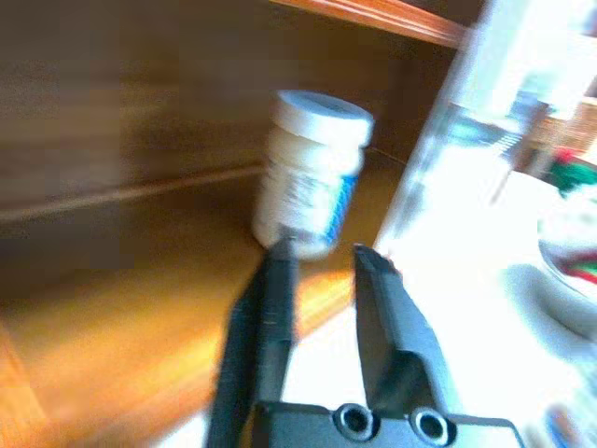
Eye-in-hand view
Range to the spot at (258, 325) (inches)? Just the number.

3.0

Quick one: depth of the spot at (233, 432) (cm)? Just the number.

6.5

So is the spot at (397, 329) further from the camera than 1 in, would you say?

Yes.

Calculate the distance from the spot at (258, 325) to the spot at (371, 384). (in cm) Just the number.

2.9

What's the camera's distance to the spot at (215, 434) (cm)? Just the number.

6.5

